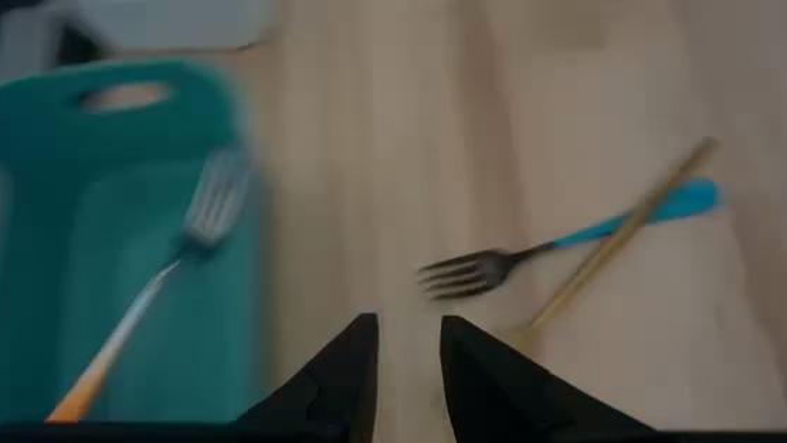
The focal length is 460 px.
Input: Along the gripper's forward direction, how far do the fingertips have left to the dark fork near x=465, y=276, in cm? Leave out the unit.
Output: 13.8
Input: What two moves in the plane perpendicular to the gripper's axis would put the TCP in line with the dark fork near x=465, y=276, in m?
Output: right 0.039 / down 0.039
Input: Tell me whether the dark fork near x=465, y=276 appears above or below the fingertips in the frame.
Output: above
